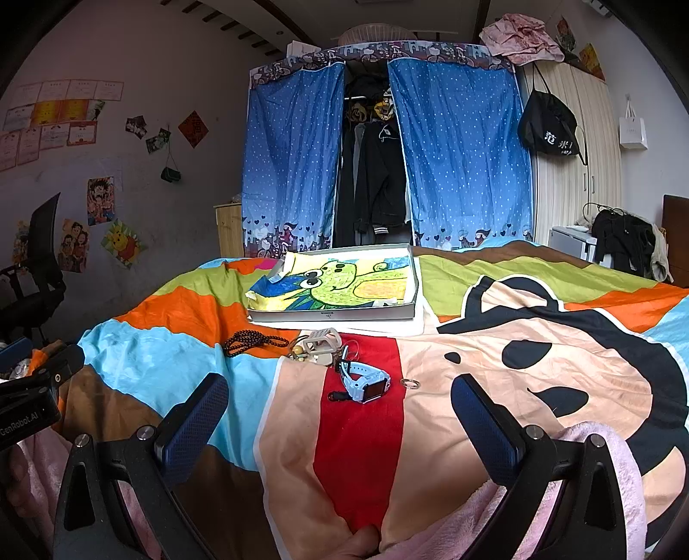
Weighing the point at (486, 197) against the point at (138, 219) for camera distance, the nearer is the point at (486, 197).
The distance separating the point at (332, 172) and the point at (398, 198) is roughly 0.4 m.
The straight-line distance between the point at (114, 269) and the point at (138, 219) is 0.5 m.
